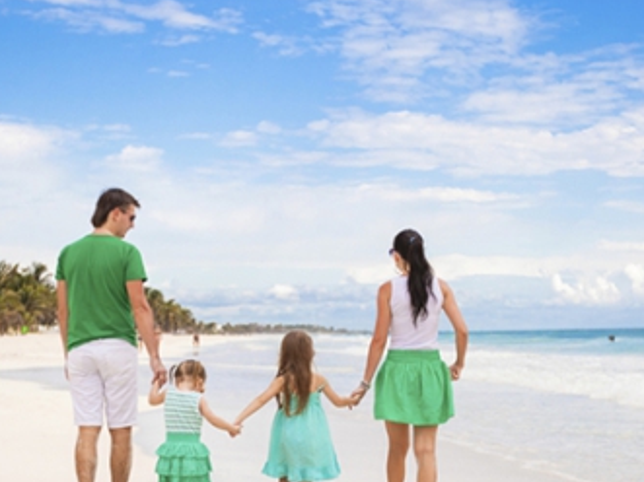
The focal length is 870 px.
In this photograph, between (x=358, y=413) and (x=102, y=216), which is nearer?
(x=102, y=216)

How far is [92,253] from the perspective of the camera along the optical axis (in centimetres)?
540

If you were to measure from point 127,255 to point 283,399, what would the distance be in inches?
52.0

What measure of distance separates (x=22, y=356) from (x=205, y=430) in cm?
2451

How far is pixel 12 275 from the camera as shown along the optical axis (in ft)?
234

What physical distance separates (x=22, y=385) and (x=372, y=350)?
1246 centimetres

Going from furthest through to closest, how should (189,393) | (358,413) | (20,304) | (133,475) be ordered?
(20,304)
(358,413)
(133,475)
(189,393)

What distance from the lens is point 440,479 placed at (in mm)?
7515

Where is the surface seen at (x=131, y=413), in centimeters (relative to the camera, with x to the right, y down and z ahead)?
(-121, 109, 545)

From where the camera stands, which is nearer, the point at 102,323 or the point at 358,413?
the point at 102,323

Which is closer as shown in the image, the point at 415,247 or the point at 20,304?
the point at 415,247

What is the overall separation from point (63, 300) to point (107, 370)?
0.56 meters

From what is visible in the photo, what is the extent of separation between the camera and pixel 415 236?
5.51 metres

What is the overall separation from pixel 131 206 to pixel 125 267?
0.45 meters

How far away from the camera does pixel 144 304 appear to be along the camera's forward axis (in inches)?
205

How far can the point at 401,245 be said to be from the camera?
5.52m

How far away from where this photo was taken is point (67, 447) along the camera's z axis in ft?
27.3

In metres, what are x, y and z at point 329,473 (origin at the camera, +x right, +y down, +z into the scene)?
(0.05, 1.42, 5.30)

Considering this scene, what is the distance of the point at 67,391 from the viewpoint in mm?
15383

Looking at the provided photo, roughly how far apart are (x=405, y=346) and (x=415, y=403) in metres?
0.36

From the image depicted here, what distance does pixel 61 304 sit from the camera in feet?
18.2

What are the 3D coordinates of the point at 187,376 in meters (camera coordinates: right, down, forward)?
(-0.83, 0.83, 5.32)

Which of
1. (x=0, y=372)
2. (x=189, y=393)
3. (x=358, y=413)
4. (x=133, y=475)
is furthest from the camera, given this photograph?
(x=0, y=372)
